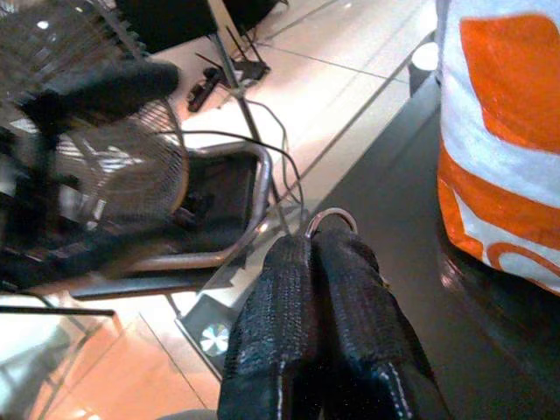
(1) distance camera the surface at (143,310)
Measure in m. Number only.
Solution: 1.155
(2) Depth estimate for the surface at (476,59), please. Measure in m. Number only.
Solution: 0.175
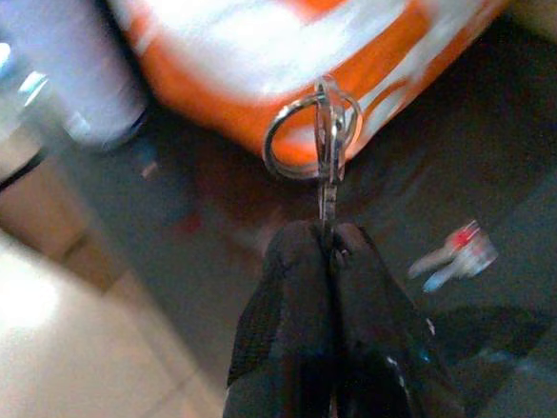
(3) distance camera the surface at (231,118)
Measure in m. Number only.
Solution: 0.258
(4) Depth estimate for the surface at (139,262), please. Measure in m. Number only.
Solution: 0.302
